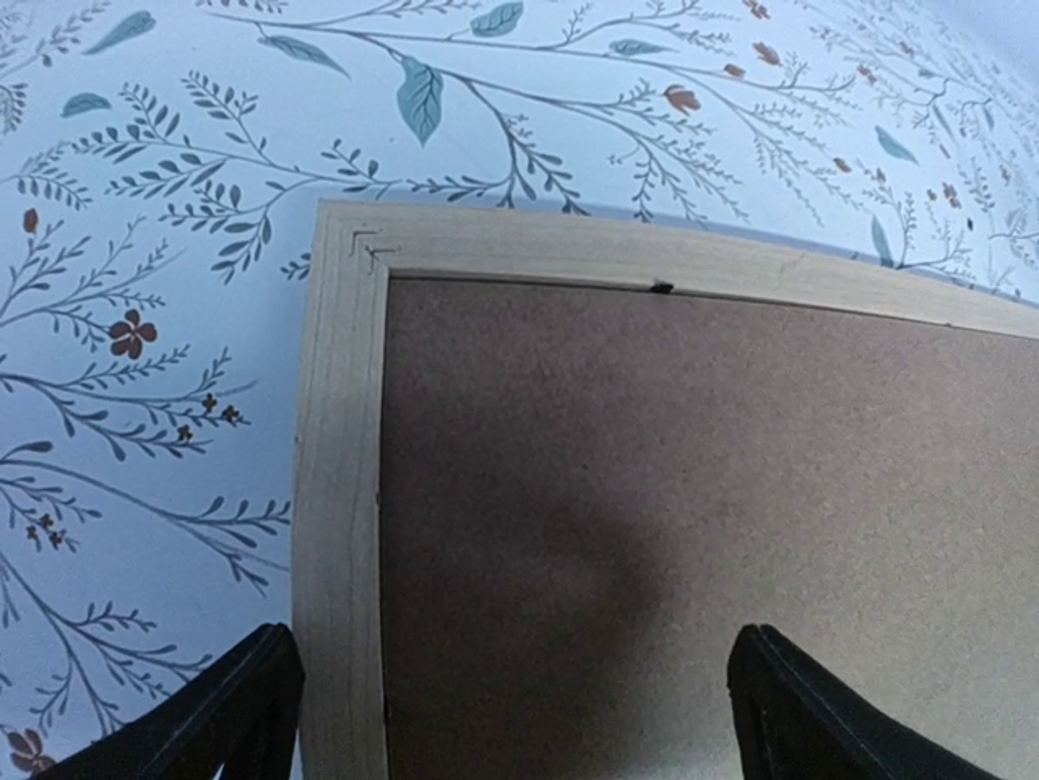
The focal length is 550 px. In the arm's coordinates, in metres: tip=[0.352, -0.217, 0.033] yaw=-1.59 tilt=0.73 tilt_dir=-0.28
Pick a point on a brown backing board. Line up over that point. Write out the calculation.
Brown backing board: at (629, 475)
Where the gripper would land: (487, 632)
Gap right in the picture ≈ 0.037 m
Gap up in the picture ≈ 0.039 m
Picture right, in the arm's axes = (cos(yaw), sin(yaw)) = (cos(-1.59), sin(-1.59)) = (-0.019, -1.000)
Picture up, in the arm's axes = (-sin(yaw), cos(yaw)) = (1.000, -0.019)
Move = gap right × picture right + gap up × picture up = 0.037 × (-0.019, -1.000) + 0.039 × (1.000, -0.019) = (0.038, -0.038) m
Goal = tip + move = (0.352, -0.217) + (0.038, -0.038) = (0.390, -0.255) m
Distance to move = √(0.038² + (-0.038)²) = 0.054 m
Lined up before the move (within 0.02 m)? 0.054 ≥ 0.02, so no
